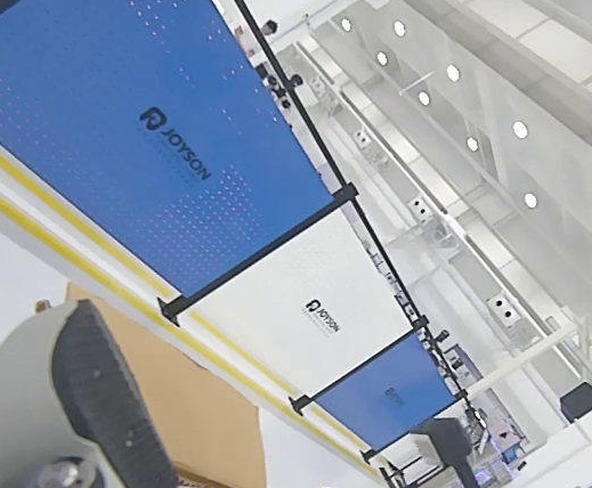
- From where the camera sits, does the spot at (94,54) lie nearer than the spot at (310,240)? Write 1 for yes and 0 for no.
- 1
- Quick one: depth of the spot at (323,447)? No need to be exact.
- ~4.0 metres
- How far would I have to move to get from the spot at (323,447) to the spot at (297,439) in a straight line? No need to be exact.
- ~0.5 metres
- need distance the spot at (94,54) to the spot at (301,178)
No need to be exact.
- ~1.0 metres
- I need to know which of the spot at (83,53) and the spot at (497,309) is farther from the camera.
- the spot at (497,309)
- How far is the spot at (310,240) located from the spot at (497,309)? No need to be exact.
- ~4.8 metres
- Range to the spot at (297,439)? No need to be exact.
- ~3.6 metres
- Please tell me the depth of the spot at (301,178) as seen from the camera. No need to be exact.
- ~2.7 metres
